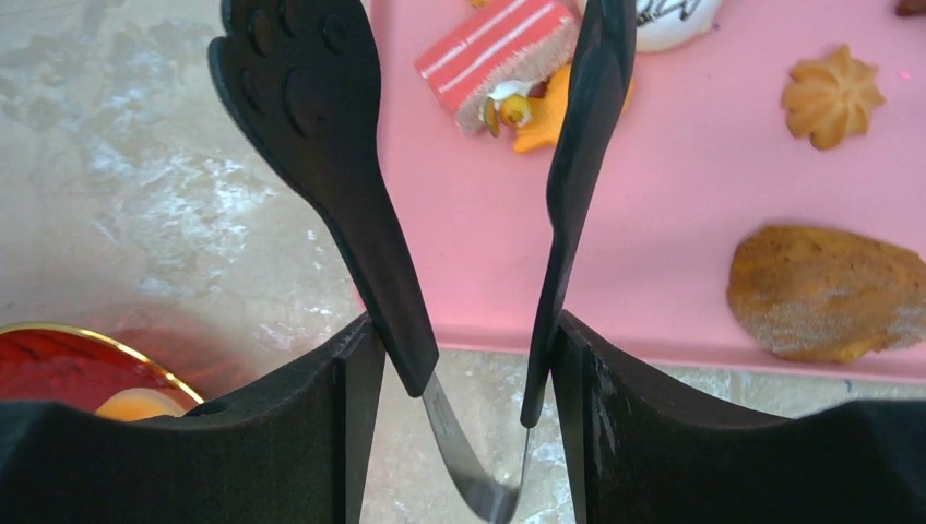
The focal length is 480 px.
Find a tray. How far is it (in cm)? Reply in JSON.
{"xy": [709, 174], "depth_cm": 22.6}
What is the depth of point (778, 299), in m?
0.208
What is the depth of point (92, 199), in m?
0.252
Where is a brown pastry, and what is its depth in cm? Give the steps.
Position in the image: (828, 286)
Opposite edges: (824, 361), (830, 230)
Span in the image = √((830 − 824)² + (361 − 230)²) = 131 px
Real span ≈ 6.0 cm
Distance = focal length × real span / span in the image = 480 × 6.0 / 131 = 22.0 cm
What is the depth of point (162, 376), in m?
0.212
